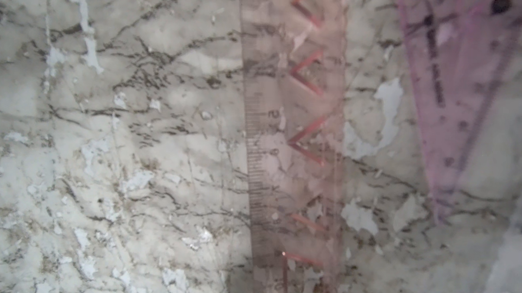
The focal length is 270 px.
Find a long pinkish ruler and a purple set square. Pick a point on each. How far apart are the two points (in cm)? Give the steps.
Long pinkish ruler: pixel (293, 153), depth ≈ 8.8 cm
Purple set square: pixel (461, 72), depth ≈ 7.3 cm
Difference across the image ≈ 4.9 cm
Depth difference = 8.8 - 7.3 = 1.5 cm
Total distance = sqrt(difference across the image^2 + depth difference^2) = sqrt(4.9^2 + 1.5^2) = 5.1 cm
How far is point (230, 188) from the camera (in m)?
0.095
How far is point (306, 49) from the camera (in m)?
0.081
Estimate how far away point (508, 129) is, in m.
0.074
